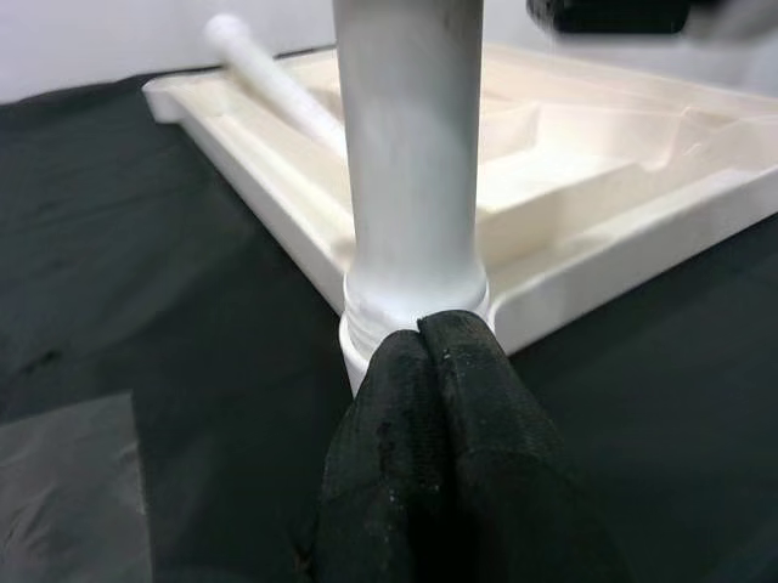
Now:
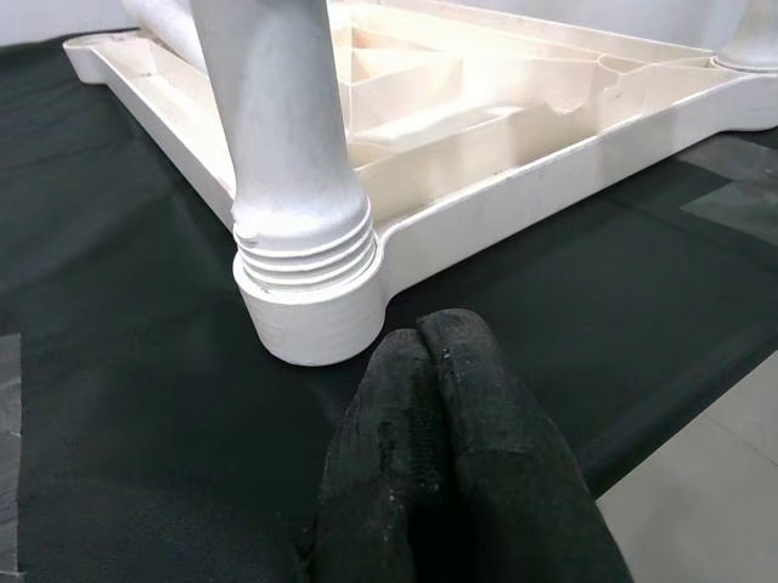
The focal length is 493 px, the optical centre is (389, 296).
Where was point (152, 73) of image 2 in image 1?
[222, 112]
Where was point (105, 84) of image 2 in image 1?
[177, 124]
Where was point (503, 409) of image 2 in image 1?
on the gripper
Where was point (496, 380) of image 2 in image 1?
on the gripper
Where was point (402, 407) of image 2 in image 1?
on the gripper
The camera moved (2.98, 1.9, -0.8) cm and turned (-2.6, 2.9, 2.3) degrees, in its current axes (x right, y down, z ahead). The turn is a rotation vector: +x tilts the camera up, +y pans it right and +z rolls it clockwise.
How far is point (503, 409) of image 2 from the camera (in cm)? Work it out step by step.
Match in image 1: it moves with the camera, so can't triangulate
Depth by eye: about 6.3 cm
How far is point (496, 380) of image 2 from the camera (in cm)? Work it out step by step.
Match in image 1: it moves with the camera, so can't triangulate
Depth by eye: about 6.8 cm
